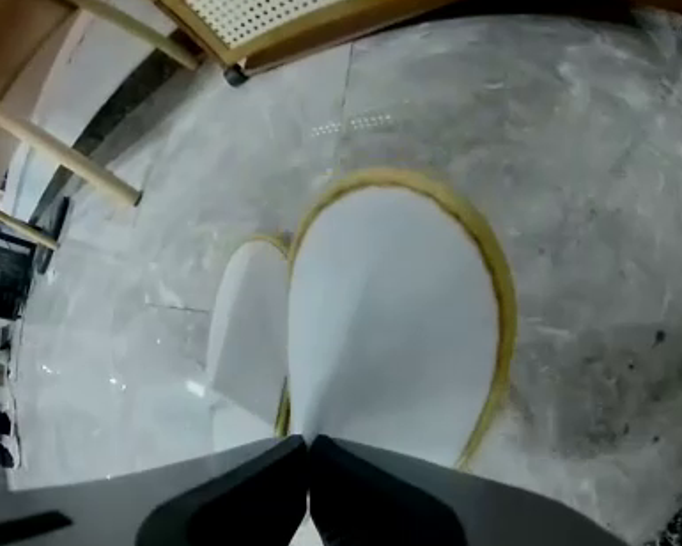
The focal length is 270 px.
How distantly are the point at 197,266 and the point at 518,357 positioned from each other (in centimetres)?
33.5

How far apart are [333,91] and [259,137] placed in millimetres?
110

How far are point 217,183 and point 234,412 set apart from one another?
289 mm

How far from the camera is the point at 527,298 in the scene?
6.51 inches

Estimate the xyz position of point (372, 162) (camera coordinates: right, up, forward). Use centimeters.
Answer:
(3.0, 10.3, 24.7)

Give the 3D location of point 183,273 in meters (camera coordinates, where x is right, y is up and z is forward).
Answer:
(-0.202, 0.003, 0.313)

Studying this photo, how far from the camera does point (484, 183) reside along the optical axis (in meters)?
0.20

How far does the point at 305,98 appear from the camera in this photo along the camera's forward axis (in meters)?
0.32

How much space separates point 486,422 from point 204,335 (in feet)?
0.90

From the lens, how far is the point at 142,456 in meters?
0.26

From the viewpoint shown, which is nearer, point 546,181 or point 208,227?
point 546,181

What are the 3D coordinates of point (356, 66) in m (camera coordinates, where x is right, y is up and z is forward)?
(0.024, 0.259, 0.304)

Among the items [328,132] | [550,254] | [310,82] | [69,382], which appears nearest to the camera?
[550,254]

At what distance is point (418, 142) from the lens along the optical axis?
0.23 meters

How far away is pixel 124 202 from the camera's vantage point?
0.43 metres

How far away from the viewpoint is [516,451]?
137mm

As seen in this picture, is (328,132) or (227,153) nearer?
(328,132)

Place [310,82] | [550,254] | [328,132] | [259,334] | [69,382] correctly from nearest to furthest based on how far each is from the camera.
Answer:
[550,254]
[259,334]
[328,132]
[310,82]
[69,382]

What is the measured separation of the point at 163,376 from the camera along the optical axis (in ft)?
0.91

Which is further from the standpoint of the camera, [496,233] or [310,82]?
[310,82]

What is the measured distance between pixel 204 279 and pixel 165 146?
38.2 cm

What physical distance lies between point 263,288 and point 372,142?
17.5 centimetres

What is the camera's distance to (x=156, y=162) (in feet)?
1.53
